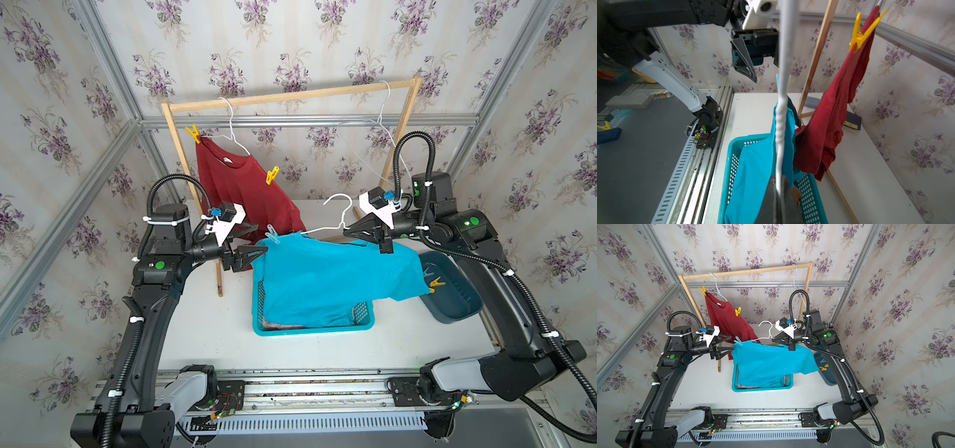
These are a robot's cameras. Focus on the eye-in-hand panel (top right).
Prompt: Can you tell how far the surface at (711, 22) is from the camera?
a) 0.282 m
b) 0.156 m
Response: a

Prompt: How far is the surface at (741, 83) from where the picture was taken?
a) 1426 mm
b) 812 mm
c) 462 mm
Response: b

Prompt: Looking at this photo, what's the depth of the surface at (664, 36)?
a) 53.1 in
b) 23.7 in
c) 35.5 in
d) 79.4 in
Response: b

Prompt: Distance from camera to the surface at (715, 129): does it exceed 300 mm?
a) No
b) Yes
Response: b

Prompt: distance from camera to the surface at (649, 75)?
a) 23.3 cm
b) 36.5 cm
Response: b

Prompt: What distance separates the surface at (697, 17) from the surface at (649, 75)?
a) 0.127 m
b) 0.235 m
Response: b

